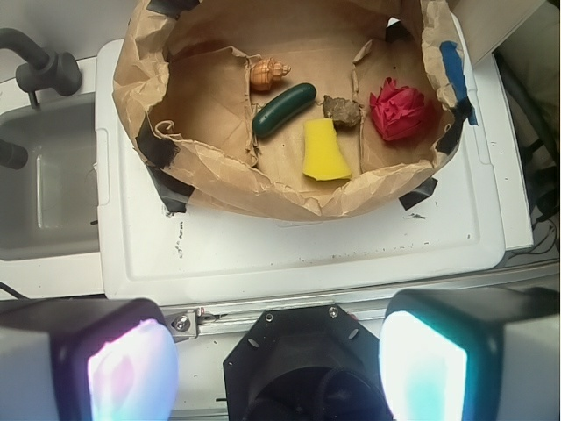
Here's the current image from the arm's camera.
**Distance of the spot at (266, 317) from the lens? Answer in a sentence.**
In camera coordinates, the spot at (266, 317) has a depth of 26.9 cm.

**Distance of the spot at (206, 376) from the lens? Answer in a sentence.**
In camera coordinates, the spot at (206, 376) has a depth of 27.7 cm.

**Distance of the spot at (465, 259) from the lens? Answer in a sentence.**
In camera coordinates, the spot at (465, 259) has a depth of 27.2 cm.

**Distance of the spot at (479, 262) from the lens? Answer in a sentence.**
In camera coordinates, the spot at (479, 262) has a depth of 27.1 cm.

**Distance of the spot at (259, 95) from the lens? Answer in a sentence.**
In camera coordinates, the spot at (259, 95) has a depth of 29.1 cm.

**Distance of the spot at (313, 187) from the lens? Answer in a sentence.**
In camera coordinates, the spot at (313, 187) has a depth of 28.0 cm.

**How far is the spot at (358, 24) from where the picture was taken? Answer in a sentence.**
In camera coordinates, the spot at (358, 24) has a depth of 28.6 cm.

